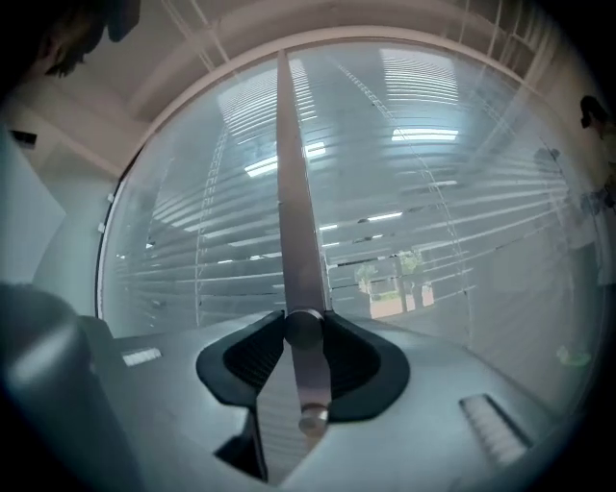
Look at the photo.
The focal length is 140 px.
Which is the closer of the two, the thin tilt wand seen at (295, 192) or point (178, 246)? The thin tilt wand seen at (295, 192).
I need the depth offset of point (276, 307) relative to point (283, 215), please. Around 36 millimeters.
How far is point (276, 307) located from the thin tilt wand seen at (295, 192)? Around 127 millimeters.
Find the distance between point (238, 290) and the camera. Around 179 millimeters.
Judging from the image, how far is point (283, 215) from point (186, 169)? Around 363 millimeters.
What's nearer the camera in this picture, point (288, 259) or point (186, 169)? Point (288, 259).
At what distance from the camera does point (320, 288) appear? Around 108 millimeters.
